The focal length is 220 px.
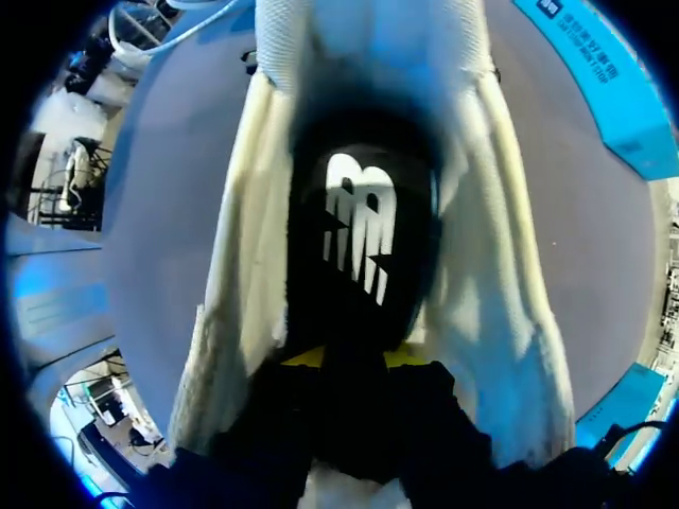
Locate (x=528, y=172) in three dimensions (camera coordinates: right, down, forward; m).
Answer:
(0.132, -0.067, 0.121)

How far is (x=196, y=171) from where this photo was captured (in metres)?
0.13

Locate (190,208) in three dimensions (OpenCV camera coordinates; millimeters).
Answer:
(-121, -39, 129)

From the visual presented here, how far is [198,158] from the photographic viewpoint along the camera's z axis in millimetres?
126

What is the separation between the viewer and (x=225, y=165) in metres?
0.13

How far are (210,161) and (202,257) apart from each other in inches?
2.75

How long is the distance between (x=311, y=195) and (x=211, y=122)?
115 mm

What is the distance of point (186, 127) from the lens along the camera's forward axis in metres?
0.12

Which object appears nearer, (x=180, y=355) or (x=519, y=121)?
(x=519, y=121)

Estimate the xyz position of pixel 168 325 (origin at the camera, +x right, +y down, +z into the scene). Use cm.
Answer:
(-16.0, 5.5, 13.6)

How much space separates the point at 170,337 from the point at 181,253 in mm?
79

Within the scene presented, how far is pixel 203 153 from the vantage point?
0.413 feet

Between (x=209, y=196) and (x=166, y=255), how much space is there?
6.4cm

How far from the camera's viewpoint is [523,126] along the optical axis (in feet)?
0.39

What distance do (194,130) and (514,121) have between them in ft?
0.85

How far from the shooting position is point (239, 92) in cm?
12.2

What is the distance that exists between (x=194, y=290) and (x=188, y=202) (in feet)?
0.22

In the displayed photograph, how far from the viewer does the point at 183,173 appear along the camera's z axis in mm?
127

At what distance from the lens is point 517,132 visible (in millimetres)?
119
